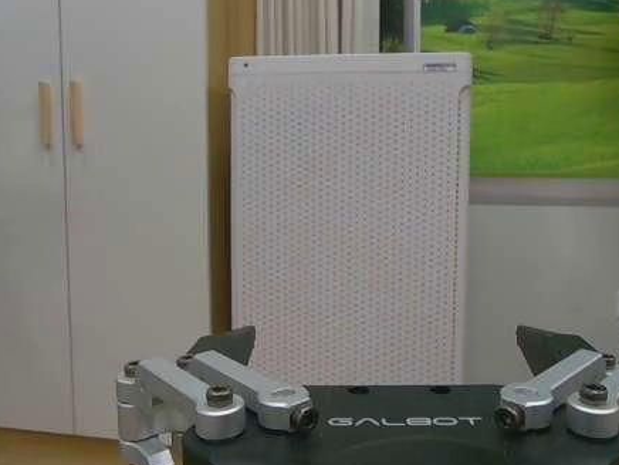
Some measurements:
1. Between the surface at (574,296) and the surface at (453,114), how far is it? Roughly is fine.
It's about 32 in.
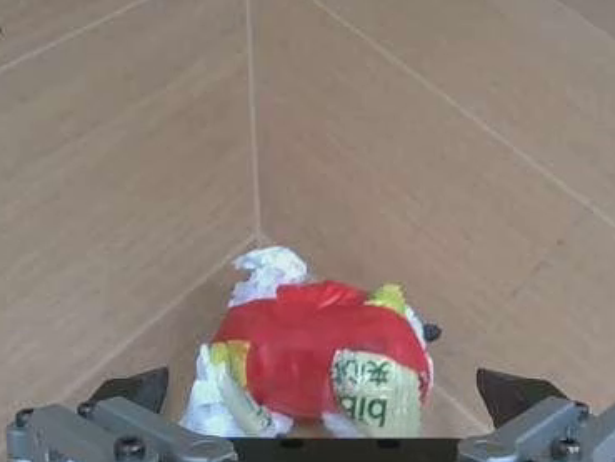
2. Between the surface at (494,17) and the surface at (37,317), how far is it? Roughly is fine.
It's about 12 in.
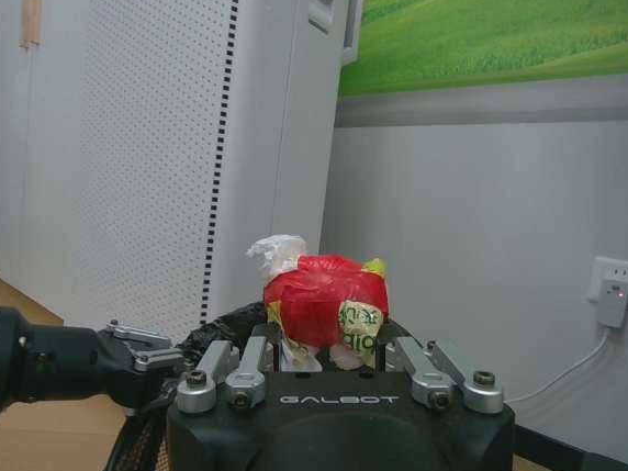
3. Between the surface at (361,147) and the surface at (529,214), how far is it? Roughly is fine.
It's about 18 in.
